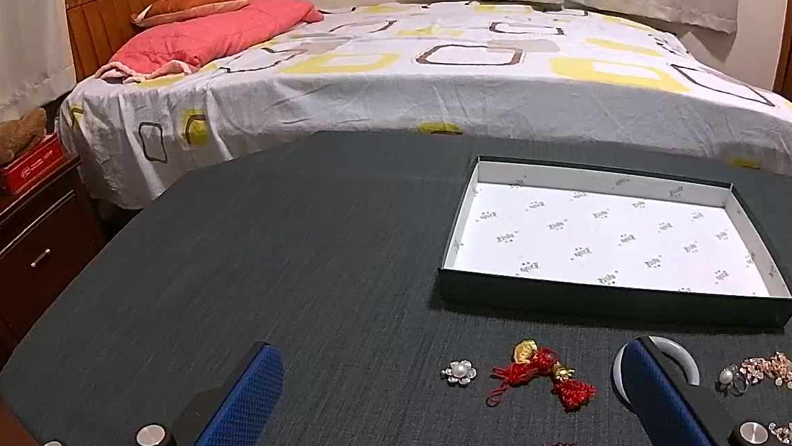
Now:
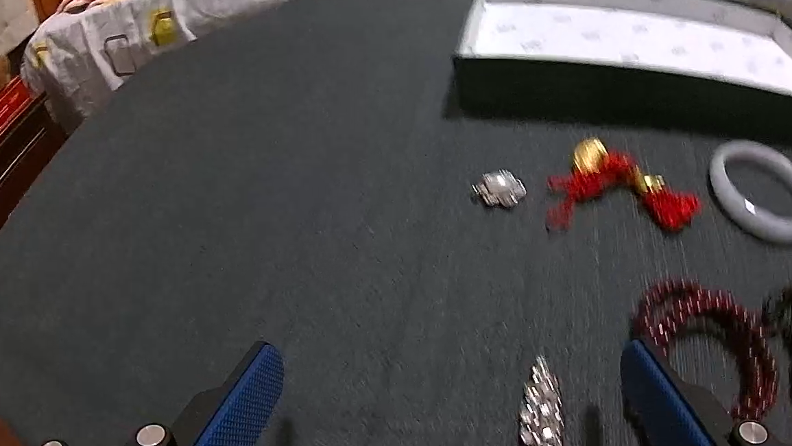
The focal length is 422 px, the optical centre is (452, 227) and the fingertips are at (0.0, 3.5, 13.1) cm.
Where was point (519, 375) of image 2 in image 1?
out of view
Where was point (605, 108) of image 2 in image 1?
[549, 307]
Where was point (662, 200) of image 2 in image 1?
[568, 388]
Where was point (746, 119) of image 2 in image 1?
[661, 314]
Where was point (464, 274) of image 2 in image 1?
[430, 426]
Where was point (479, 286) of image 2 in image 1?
[438, 435]
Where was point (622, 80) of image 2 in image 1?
[560, 293]
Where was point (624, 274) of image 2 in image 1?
[531, 436]
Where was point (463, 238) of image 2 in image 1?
[432, 403]
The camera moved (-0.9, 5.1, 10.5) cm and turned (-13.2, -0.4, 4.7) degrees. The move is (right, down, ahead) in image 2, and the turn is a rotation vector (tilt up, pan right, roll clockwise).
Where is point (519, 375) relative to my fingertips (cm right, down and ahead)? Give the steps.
Same point in image 1: out of view, so can't triangulate
Estimated depth ≈ 13.7 cm
Right of the camera ≈ 2.3 cm
Down from the camera ≈ 5.1 cm
From the fingertips = (right, down, depth) - fingertips = (2.3, 5.1, 13.7) - (0.0, 3.5, 13.1) = (2.3, 1.6, 0.6) cm
Is that point where the fingertips would close? maybe
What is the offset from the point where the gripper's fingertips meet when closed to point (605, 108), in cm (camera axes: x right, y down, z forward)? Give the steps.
Same point in image 1: (549, 307)
Lens distortion: too large to triangulate
Estimated depth ≈ 22.8 cm
Right of the camera ≈ 9.0 cm
Down from the camera ≈ -7.0 cm
From the fingertips = (right, down, depth) - fingertips = (9.0, -7.0, 22.8) - (0.0, 3.5, 13.1) = (9.0, -10.5, 9.7) cm
Is that point where the fingertips would close? no
